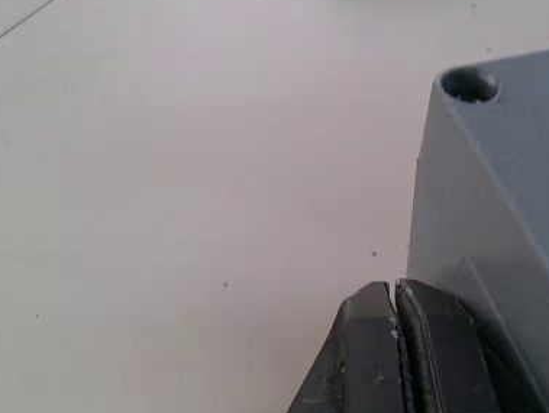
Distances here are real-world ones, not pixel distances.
Input: Please compute the straight-line distance between the point at (471, 147) and the point at (538, 199).
Output: 1.1 centimeters
Input: Please compute the straight-line distance between the point at (499, 115) and the point at (341, 336).
A) 3.6 centimeters
B) 7.6 centimeters
Output: A
Input: Please compute the straight-line distance between the point at (458, 216) and the point at (344, 336).
A) 1.2 centimeters
B) 2.3 centimeters
Output: B
